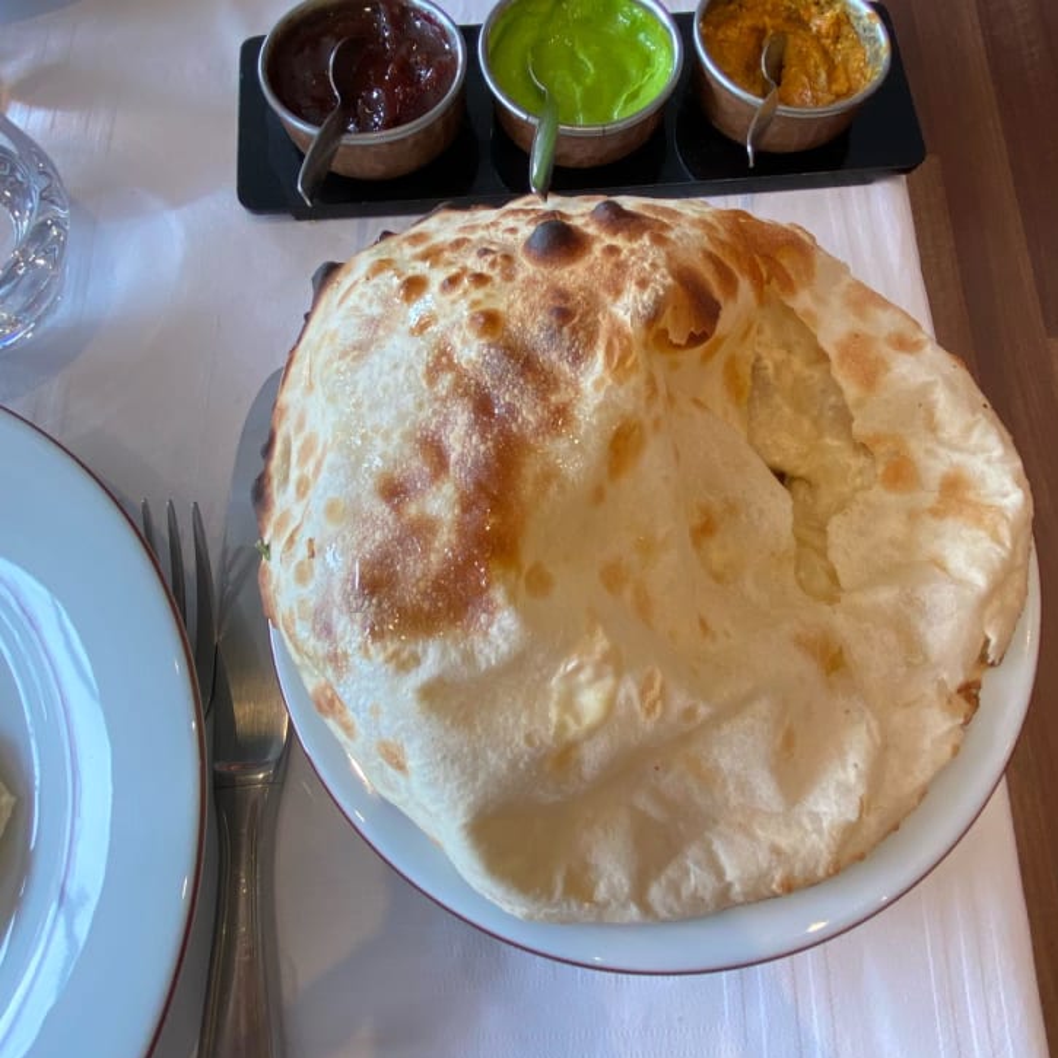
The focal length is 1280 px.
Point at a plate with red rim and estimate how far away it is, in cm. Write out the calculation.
Position in the image: (733, 923)
Endpoints: (400, 870), (984, 806)
Apparent size = √((984 - 400)² + (870 - 806)²) = 587 px
Physical size ≈ 14.6 cm
Distance from the camera = focal length × physical size / apparent size = 1280 × 14.6 / 587 = 31.8 cm
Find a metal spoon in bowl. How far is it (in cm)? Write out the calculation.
Position in the image: (333, 120)
Endpoints: (307, 203), (353, 37)
Apparent size = √((353 - 307)² + (203 - 37)²) = 172 px
Physical size ≈ 5.7 cm
Distance from the camera = focal length × physical size / apparent size = 1280 × 5.7 / 172 = 42.4 cm
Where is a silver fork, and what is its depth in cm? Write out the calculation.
Position in the image: (177, 587)
Endpoints: (168, 499), (206, 715)
Apparent size = √((206 - 168)² + (715 - 499)²) = 219 px
Physical size ≈ 6.6 cm
Distance from the camera = focal length × physical size / apparent size = 1280 × 6.6 / 219 = 38.6 cm
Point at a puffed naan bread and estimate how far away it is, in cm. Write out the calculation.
Position in the image: (634, 549)
Endpoints: (295, 350), (960, 736)
Apparent size = √((960 - 295)² + (736 - 350)²) = 769 px
Physical size ≈ 18.6 cm
Distance from the camera = focal length × physical size / apparent size = 1280 × 18.6 / 769 = 31.0 cm
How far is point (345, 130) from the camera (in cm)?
43.1
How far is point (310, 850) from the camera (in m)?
0.367
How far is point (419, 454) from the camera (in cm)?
30.1
